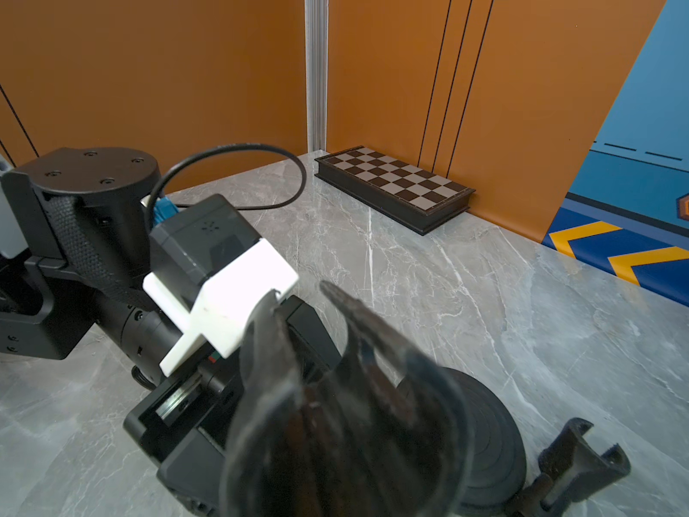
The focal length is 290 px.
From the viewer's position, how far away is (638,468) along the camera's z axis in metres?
0.270

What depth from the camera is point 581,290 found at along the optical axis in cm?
43.8

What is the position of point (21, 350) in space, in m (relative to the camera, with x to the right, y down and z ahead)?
(-0.203, 0.054, 0.166)

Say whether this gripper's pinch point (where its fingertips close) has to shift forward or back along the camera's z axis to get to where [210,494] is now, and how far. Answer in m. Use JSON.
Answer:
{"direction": "forward", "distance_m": 0.019}

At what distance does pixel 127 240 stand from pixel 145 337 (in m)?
0.054

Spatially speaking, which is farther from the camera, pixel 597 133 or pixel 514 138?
pixel 514 138

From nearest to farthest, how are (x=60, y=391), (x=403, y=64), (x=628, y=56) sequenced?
1. (x=60, y=391)
2. (x=628, y=56)
3. (x=403, y=64)

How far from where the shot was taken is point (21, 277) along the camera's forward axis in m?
0.157

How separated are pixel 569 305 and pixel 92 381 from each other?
576mm

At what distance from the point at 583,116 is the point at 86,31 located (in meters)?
0.790

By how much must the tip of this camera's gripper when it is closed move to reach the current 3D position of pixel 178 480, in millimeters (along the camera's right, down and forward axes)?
(-59, 34, 17)

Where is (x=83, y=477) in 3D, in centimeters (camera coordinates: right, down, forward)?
(-21.4, 16.7, 22.3)

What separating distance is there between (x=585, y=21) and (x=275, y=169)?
587 mm

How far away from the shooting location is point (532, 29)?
0.449 meters

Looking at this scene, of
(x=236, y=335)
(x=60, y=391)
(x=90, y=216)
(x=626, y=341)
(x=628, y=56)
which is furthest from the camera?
(x=628, y=56)

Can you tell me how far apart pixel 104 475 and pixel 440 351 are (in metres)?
0.333

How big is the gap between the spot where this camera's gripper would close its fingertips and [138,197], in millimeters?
136

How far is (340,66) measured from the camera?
720 millimetres

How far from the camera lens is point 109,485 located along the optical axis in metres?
0.220

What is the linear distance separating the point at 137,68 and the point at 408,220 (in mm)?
566

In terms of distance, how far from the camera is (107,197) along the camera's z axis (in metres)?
0.130

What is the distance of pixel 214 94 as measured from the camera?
61.5cm

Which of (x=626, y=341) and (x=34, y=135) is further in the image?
(x=34, y=135)

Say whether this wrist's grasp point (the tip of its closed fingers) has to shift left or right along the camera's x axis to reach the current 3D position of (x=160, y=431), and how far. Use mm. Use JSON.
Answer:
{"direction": "left", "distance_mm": 78}

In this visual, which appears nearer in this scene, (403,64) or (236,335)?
(236,335)

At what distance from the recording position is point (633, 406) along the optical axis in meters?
0.311

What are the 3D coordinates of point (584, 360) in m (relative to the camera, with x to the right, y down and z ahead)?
(0.265, 0.105, 0.348)
